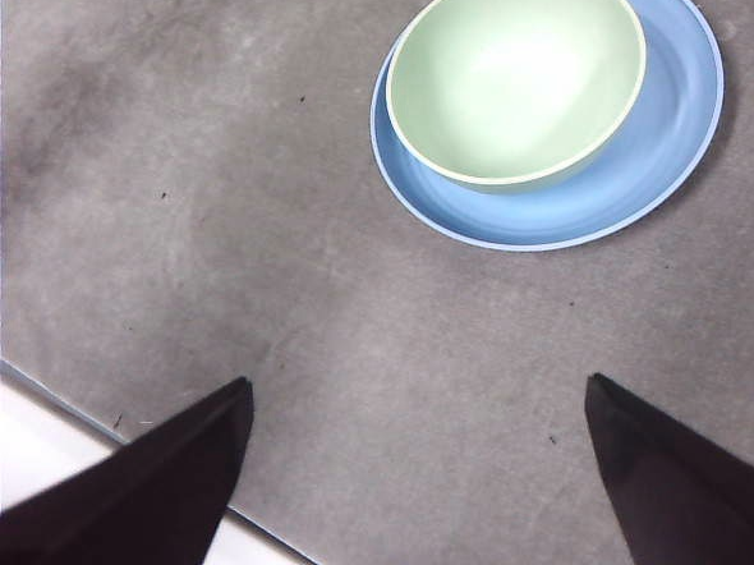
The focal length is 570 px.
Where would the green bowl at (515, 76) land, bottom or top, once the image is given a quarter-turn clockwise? bottom
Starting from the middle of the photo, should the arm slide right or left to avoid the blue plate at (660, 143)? left
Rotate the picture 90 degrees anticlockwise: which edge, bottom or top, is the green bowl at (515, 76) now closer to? top
